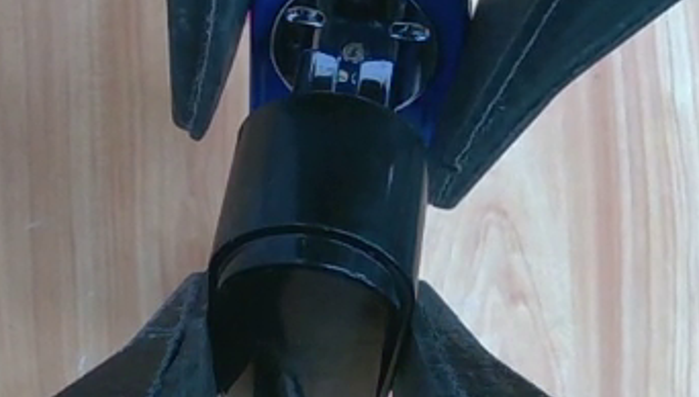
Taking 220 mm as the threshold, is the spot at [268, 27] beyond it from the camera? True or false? False
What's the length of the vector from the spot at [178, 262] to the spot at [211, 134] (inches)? Approximately 1.6 in
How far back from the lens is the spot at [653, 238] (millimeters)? Approximately 305 mm
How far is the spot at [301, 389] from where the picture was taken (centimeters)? Approximately 12.1 cm
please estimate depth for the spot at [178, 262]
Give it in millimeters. Approximately 261 mm
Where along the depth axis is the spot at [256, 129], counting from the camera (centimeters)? Approximately 11.7 cm
